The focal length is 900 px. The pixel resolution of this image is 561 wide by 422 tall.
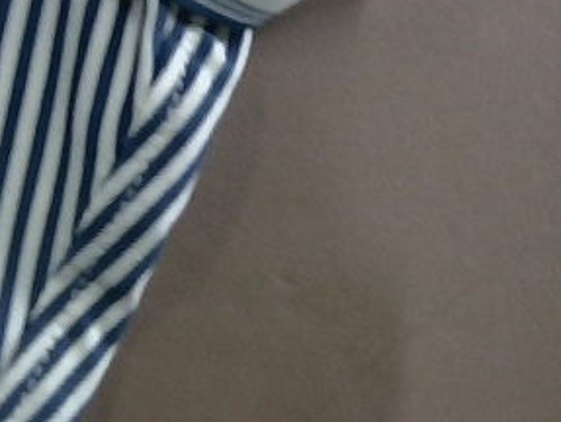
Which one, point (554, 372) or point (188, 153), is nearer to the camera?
point (188, 153)

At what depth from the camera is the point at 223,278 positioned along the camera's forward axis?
0.614 ft

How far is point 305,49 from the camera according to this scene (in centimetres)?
19.0

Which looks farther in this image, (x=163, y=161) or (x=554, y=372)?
(x=554, y=372)

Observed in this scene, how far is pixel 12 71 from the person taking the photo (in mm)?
168

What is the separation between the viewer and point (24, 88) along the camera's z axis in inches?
6.64

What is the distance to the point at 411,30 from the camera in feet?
0.641

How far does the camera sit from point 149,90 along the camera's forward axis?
0.570 feet

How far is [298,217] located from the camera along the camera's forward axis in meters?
0.191

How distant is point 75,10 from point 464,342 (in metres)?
0.108

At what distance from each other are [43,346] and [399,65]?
0.094 meters

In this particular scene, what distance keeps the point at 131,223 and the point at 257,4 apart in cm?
5.0

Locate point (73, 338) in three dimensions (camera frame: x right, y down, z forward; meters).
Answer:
(-0.040, 0.025, 0.175)

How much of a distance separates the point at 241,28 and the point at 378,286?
6.2 cm

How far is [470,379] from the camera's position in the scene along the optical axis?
0.662 ft

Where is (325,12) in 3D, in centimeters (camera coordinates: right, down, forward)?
(0.9, -4.2, 19.0)

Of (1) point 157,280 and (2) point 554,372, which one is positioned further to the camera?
(2) point 554,372

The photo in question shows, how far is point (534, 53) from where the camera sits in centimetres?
20.3

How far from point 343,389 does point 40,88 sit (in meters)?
0.088

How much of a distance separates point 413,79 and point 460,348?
59 mm

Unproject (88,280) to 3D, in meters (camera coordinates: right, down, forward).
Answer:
(-0.038, 0.014, 0.176)
